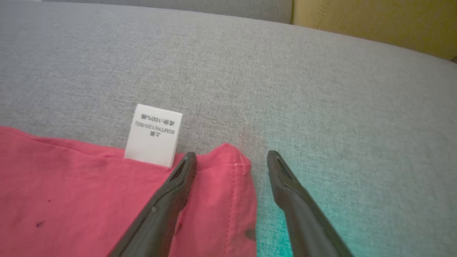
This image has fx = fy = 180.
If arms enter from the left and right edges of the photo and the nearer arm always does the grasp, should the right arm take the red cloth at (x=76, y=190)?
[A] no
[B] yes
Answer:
[A] no
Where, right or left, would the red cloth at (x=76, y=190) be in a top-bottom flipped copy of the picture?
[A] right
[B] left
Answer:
[B] left
